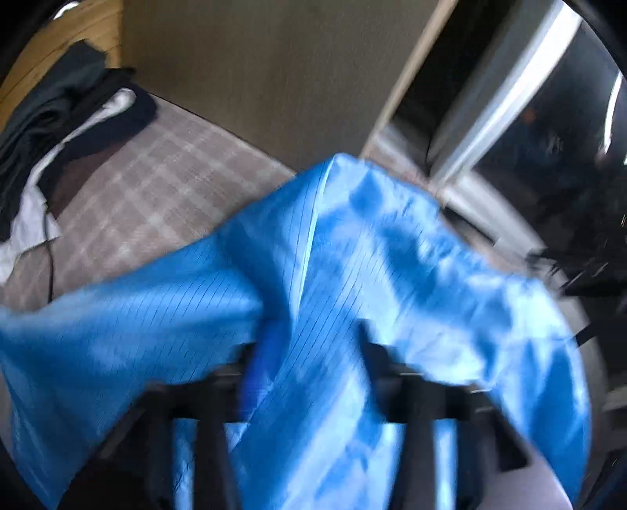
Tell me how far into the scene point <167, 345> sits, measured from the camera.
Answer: ~108 mm.
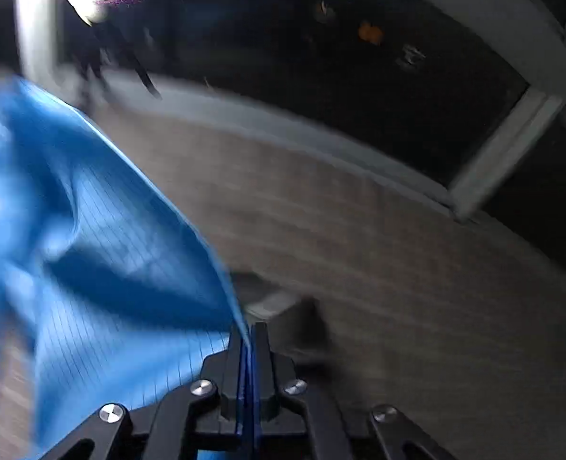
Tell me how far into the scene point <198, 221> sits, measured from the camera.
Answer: ~318 mm.
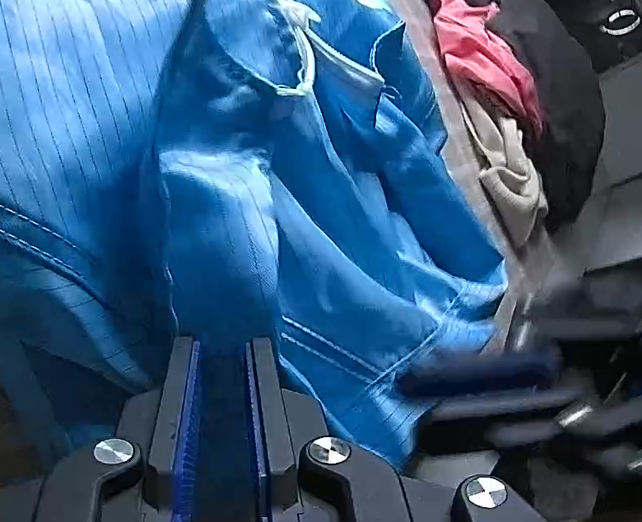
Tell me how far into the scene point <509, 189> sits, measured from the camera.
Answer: ~478 mm.
